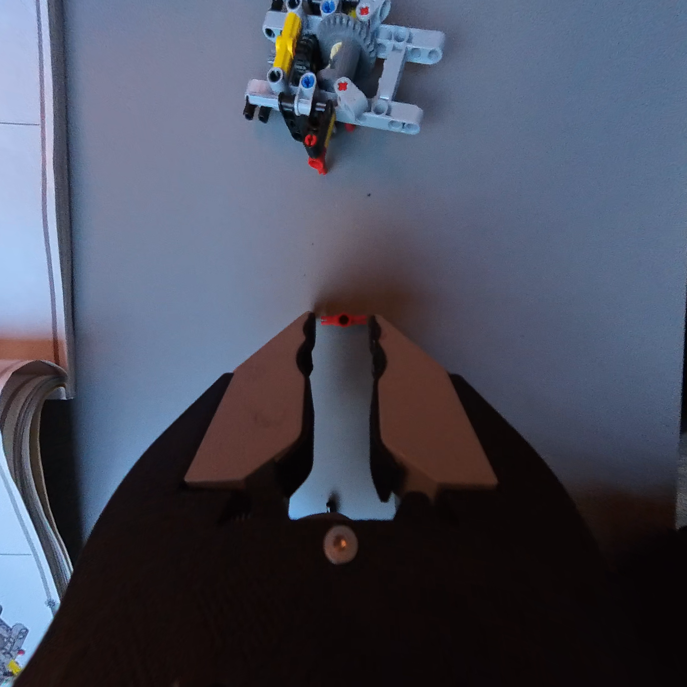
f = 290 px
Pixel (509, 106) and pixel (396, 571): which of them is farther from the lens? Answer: In terms of distance to the camera, between pixel (509, 106) and pixel (396, 571) the larger belongs to pixel (509, 106).
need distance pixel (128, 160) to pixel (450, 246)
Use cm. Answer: A string stretched from pixel (128, 160) to pixel (450, 246) would measure 17.6 centimetres.
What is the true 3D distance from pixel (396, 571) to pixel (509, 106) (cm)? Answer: The estimated distance from pixel (509, 106) to pixel (396, 571) is 20.7 centimetres.
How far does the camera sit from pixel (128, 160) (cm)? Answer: Looking through the camera, pixel (128, 160) is about 15.1 centimetres away.
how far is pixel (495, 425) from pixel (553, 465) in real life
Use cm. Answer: Pixel (553, 465) and pixel (495, 425) sit about 12.3 centimetres from each other.
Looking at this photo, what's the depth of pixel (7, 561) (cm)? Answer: Pixel (7, 561) lies at roughly 14.6 centimetres from the camera.
